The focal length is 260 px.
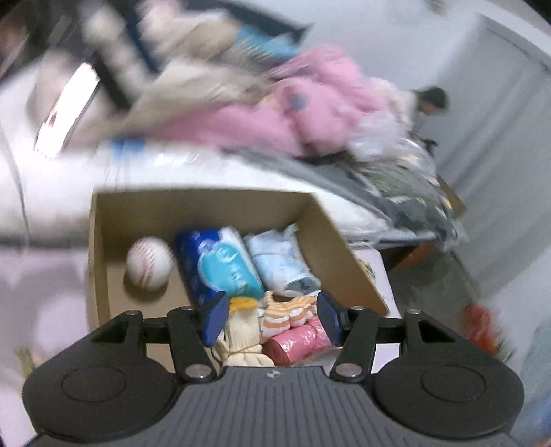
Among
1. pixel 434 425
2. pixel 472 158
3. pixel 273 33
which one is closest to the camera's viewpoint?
pixel 434 425

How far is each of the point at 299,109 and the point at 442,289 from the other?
5.579 feet

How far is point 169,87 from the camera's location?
32.3 centimetres

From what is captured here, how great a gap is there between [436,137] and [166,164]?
113.52 inches

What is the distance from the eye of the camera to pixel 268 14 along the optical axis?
1515 mm

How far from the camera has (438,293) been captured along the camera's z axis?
1523 mm

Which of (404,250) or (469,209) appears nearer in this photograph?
(404,250)

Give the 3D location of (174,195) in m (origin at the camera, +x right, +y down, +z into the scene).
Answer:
(-0.111, -0.044, 0.269)

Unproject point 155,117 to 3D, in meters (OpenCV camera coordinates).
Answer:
(-0.183, -0.182, 0.336)

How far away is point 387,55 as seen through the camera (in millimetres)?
2201

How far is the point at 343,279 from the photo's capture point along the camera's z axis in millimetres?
344

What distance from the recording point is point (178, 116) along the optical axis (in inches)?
14.26

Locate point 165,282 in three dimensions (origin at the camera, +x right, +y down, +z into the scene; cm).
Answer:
(-12.9, 5.5, 28.2)

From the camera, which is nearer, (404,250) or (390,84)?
(390,84)

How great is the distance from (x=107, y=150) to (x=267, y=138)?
305 millimetres

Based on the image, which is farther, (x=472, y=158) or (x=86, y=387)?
(x=472, y=158)

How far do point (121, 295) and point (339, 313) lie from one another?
26.9cm

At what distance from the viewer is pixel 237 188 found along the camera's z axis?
1.014 feet

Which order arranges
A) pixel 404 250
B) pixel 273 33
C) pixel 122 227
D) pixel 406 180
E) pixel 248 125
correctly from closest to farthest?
pixel 122 227, pixel 248 125, pixel 406 180, pixel 404 250, pixel 273 33

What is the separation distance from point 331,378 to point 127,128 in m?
0.411

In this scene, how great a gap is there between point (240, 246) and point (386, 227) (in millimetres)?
450

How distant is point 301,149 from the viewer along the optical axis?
593 millimetres

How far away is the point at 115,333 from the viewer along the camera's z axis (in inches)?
2.70
